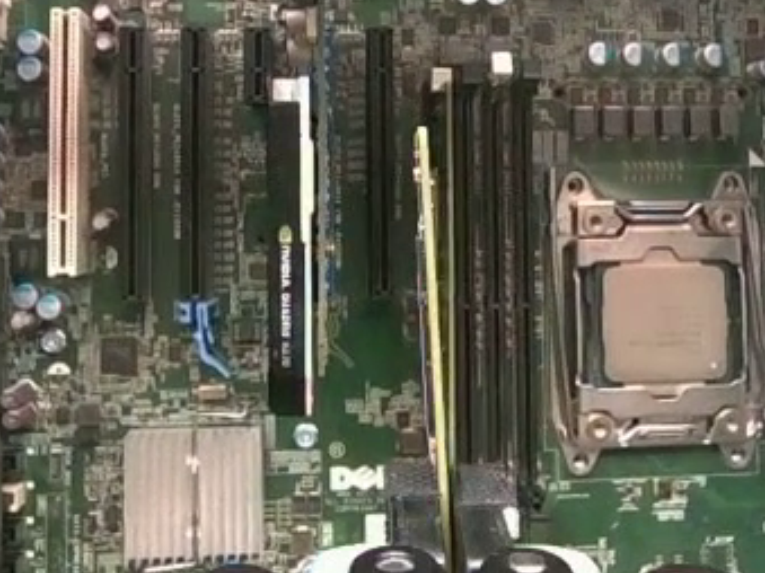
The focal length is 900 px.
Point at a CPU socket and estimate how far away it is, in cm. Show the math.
Location: (657, 364)
Endpoints: (660, 201), (660, 447)
Apparent span = 447 - 201 = 246 px
Physical span ~ 8.4 cm
Depth = focal length * physical span / apparent span = 900 * 8.4 / 246 = 30.7 cm
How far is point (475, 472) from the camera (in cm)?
15.9
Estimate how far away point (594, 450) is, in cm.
30.3
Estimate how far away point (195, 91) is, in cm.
29.3
